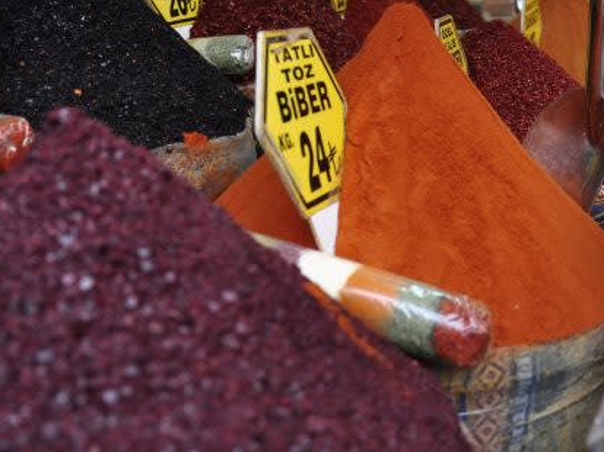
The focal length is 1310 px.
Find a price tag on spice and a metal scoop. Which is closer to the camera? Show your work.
Price tag on spice: pixel (302, 124), depth ~ 130.3 cm
Metal scoop: pixel (584, 111), depth ~ 156.3 cm
Comparison: 130.3 < 156.3
Closer: price tag on spice
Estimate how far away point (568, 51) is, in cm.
216.1
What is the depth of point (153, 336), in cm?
99.3
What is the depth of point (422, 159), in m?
1.335
